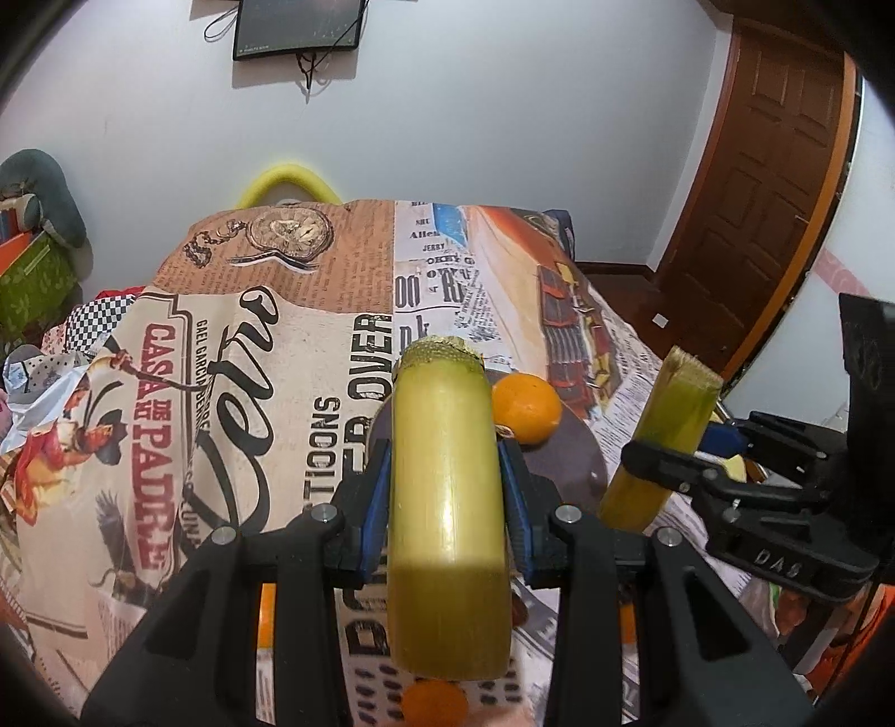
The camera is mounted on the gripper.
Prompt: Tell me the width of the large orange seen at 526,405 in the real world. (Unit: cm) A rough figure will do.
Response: 6 centimetres

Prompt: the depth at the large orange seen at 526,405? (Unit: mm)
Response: 261 millimetres

